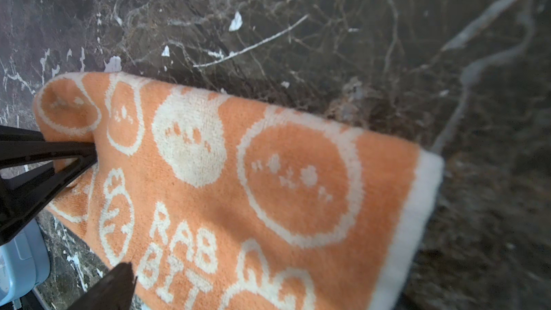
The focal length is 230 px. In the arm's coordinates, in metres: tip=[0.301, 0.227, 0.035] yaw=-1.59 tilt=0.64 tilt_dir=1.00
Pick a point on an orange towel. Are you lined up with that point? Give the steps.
Orange towel: pixel (263, 209)
Spot straight below the gripper: (256, 256)
Error right in the image: about 0.003 m
Error up in the image: about 0.022 m
Image right, in the arm's axes = (cos(yaw), sin(yaw)) = (cos(-1.59), sin(-1.59)) = (-0.019, -1.000)
Image up, in the arm's axes = (-sin(yaw), cos(yaw)) = (1.000, -0.019)
Move = error right * image right + error up * image up = 0.003 * (-0.019, -1.000) + 0.022 * (1.000, -0.019) = (0.022, -0.003) m
Goal = tip + move = (0.301, 0.227) + (0.022, -0.003) = (0.323, 0.224) m
Distance to move = sqrt(0.022^2 + (-0.003)^2) = 0.022 m
Lined up (within 0.02 m)? 0.022 >= 0.02, so no
